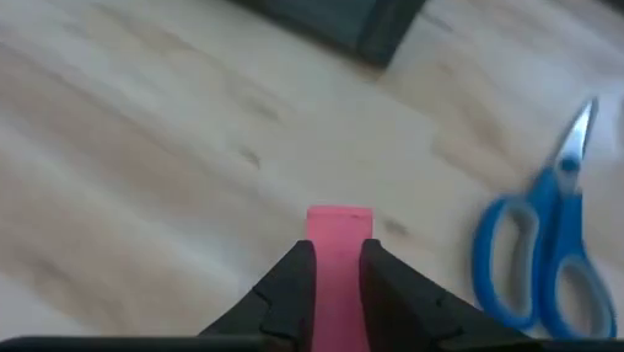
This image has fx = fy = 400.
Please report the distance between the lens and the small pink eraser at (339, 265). 4.2in
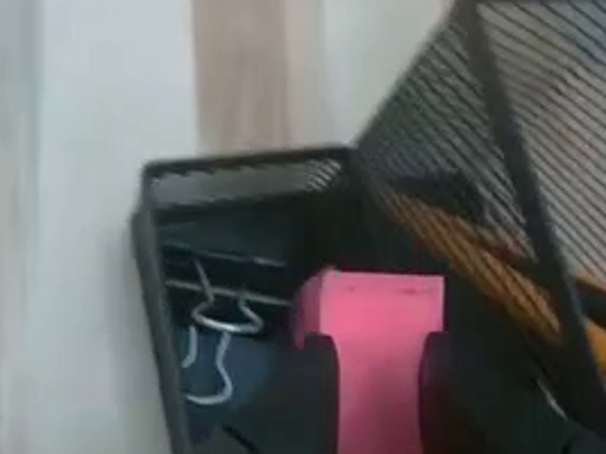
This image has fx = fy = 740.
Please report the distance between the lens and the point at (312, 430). 2.9in
